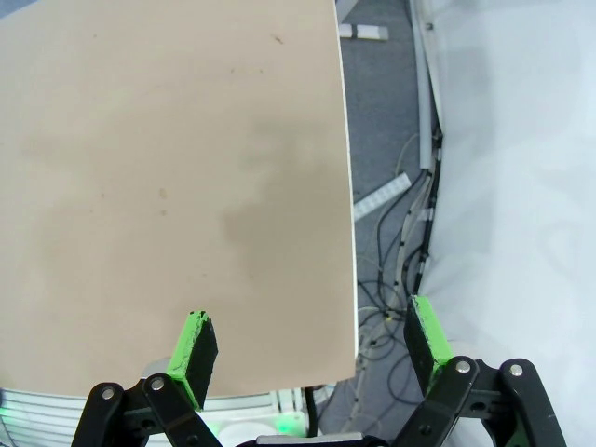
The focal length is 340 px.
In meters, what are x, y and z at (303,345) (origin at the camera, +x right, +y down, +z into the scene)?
(0.006, 0.159, 0.448)

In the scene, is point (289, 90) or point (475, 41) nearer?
point (289, 90)

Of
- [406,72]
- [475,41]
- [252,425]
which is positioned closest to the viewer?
[252,425]

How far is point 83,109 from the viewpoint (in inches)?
13.37

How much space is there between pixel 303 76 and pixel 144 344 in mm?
402

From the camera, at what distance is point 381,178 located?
1.31 m

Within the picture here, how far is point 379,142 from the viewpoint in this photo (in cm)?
128.6

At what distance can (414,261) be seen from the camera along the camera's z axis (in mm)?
1415

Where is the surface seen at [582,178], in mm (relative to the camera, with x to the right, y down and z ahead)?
(664, -122, 584)

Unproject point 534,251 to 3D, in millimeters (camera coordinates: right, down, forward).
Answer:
(643, 59, 766)

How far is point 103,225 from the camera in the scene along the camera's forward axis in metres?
0.37

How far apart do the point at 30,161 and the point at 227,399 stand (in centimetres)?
56.2

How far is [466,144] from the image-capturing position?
3.573 feet

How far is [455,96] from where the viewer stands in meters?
1.11

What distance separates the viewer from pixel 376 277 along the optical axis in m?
1.40

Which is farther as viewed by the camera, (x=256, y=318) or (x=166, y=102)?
(x=256, y=318)

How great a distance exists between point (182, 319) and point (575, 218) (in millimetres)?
851

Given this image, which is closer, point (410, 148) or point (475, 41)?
point (475, 41)

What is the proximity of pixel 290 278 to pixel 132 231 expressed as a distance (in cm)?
20.6

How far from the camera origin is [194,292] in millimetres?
408

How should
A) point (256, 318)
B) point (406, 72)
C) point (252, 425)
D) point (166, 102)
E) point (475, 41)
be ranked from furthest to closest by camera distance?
point (406, 72) → point (475, 41) → point (252, 425) → point (256, 318) → point (166, 102)

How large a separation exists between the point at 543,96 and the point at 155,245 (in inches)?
37.30

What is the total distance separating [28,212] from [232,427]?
572 millimetres
